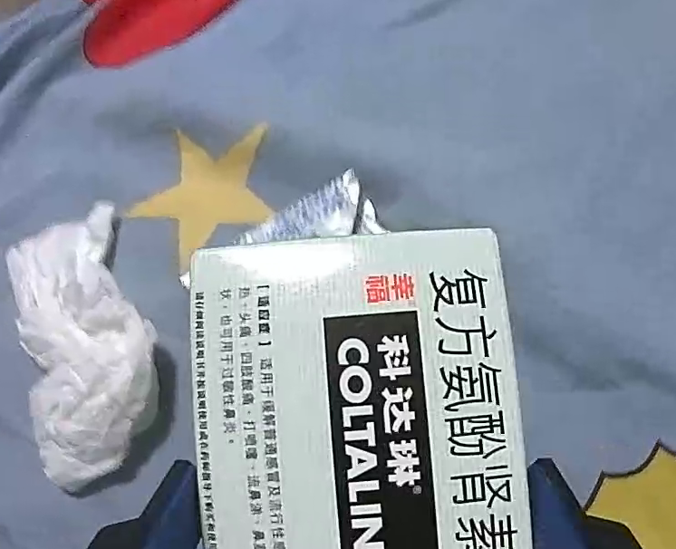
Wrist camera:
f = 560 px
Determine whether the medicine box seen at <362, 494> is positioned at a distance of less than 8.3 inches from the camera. Yes
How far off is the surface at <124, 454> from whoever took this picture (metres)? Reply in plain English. Seen from the camera, the surface at <124, 454> lies at a depth of 0.148 metres.
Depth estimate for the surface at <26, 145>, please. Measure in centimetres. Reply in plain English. The distance between the lens and the surface at <26, 145> is 20.1 centimetres.
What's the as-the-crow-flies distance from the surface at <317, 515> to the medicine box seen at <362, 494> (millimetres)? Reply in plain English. The estimated distance from the medicine box seen at <362, 494> to the surface at <317, 515> is 10 millimetres.
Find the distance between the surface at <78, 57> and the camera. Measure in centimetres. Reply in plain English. In this image, the depth of the surface at <78, 57> is roughly 20.5 centimetres.
